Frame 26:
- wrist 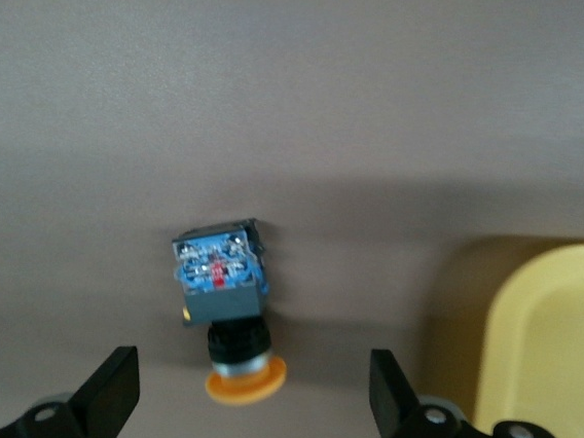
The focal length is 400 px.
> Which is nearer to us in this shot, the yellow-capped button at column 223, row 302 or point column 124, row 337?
yellow-capped button at column 223, row 302
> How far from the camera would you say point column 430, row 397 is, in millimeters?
191
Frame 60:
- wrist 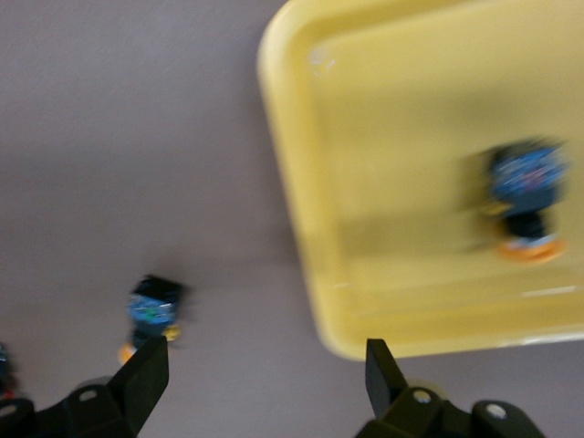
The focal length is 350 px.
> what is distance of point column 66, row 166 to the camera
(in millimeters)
265
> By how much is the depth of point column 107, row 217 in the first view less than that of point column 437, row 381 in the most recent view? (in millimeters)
131
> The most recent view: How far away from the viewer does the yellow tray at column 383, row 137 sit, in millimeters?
239
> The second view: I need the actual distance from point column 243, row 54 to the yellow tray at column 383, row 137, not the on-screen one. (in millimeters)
107
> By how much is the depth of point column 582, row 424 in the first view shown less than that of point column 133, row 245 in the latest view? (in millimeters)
87
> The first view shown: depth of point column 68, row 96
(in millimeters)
188
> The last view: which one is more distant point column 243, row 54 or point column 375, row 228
point column 375, row 228
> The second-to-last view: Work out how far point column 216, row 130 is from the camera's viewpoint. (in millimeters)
187
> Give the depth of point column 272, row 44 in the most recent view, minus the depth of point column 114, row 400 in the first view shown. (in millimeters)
66
